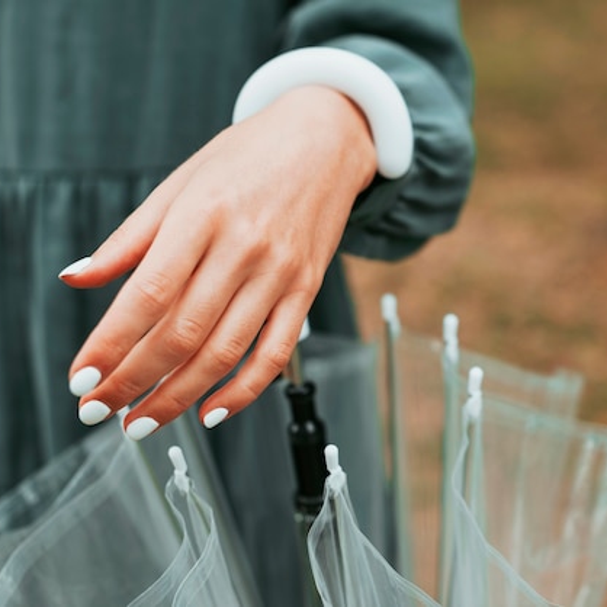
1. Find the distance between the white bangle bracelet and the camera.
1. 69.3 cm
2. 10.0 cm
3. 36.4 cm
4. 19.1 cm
1.
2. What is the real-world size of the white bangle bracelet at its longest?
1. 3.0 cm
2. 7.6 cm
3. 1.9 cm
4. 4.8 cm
2.
